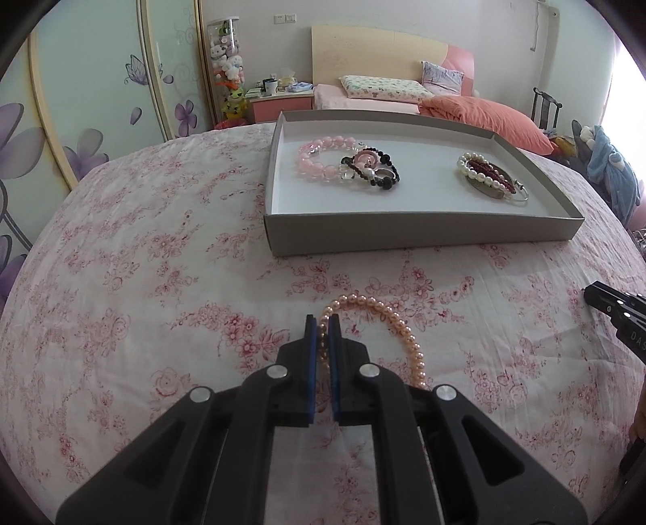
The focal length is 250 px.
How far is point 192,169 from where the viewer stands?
24.4 cm

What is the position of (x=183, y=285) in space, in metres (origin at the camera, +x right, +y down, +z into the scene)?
(-0.091, 0.014, 0.144)

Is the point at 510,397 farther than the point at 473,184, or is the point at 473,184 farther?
the point at 473,184

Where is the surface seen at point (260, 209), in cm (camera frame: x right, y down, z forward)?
(-4.9, -4.3, 19.0)

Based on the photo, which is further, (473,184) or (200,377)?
(473,184)

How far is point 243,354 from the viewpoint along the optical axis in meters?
0.118

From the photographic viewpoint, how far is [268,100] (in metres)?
1.494

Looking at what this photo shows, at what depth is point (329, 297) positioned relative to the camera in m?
0.141

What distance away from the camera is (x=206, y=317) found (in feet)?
0.429

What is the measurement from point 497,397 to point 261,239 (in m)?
0.182

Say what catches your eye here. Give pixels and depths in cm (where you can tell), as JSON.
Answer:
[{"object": "black bead bracelet", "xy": [378, 171]}, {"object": "pink bead bracelet", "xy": [318, 161]}, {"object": "floral sheet", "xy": [140, 283], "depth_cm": 14.4}, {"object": "peach pearl bracelet", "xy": [397, 329]}]

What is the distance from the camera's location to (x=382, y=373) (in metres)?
0.075

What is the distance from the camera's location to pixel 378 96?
4.545 ft

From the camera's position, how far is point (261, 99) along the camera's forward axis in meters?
1.479

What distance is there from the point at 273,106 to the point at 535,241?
186.0cm

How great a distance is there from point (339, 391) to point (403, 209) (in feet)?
0.519

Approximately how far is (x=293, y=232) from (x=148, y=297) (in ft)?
0.359

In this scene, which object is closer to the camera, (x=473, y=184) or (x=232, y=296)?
(x=232, y=296)
